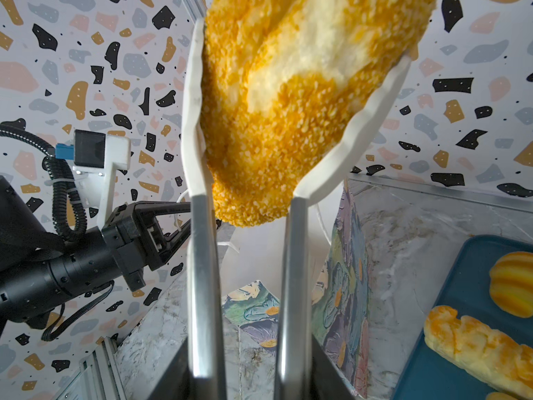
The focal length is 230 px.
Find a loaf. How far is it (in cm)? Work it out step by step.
Location: (504, 363)
Edges: (473, 376), (498, 330)
Apparent span = sqrt((498 - 473)^2 + (376 - 330)^2) = 52 px
Physical span: about 6.1 cm
Distance = focal length * physical span / apparent span = 230 * 6.1 / 52 = 27.0 cm
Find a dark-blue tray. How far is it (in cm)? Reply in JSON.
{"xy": [437, 390], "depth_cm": 30.9}
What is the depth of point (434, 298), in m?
0.38
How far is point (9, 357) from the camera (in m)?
0.54
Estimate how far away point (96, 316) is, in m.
0.64
